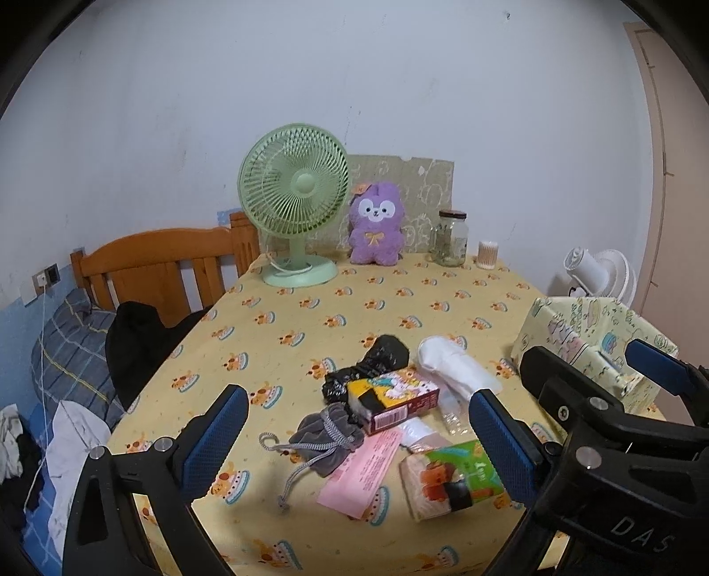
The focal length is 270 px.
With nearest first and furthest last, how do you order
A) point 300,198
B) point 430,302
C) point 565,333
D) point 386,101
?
1. point 565,333
2. point 300,198
3. point 430,302
4. point 386,101

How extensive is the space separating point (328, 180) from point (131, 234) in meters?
0.78

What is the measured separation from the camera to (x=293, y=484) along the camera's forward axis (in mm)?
187

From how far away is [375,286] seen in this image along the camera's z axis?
55.2 centimetres

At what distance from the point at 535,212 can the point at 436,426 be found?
796 mm

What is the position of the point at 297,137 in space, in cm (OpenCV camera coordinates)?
(-10.3, -29.6, 39.4)

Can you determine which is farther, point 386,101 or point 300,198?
point 386,101

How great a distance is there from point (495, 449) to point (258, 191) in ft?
1.53

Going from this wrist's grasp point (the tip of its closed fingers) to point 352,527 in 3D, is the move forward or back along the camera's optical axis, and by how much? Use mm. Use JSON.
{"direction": "forward", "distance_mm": 23}

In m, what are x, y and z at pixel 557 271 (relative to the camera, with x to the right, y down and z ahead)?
(0.723, -0.139, 0.787)

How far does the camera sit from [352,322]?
42.1 centimetres

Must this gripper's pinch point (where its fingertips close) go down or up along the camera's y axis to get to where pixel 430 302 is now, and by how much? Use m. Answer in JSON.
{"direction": "up", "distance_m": 0.048}

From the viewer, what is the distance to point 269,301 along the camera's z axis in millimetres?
491

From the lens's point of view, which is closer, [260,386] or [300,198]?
[260,386]

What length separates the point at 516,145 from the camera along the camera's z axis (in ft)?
1.99

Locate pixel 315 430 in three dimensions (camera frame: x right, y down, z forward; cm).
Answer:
(-3.3, 9.6, 20.2)

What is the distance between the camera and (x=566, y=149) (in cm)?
58.5

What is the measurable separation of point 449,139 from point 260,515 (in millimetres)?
845

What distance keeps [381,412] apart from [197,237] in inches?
29.82

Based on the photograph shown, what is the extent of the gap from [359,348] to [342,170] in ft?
1.09

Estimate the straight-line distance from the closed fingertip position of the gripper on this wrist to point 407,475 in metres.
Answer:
0.11

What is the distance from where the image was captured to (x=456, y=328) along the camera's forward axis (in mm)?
404

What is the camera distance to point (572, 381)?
70 millimetres

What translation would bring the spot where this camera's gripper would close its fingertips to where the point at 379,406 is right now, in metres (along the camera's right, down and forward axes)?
(0.018, 0.045, 0.084)

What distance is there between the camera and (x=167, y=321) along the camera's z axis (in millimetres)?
825

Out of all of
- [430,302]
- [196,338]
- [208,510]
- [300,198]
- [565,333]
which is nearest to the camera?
[208,510]

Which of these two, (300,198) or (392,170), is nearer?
(300,198)
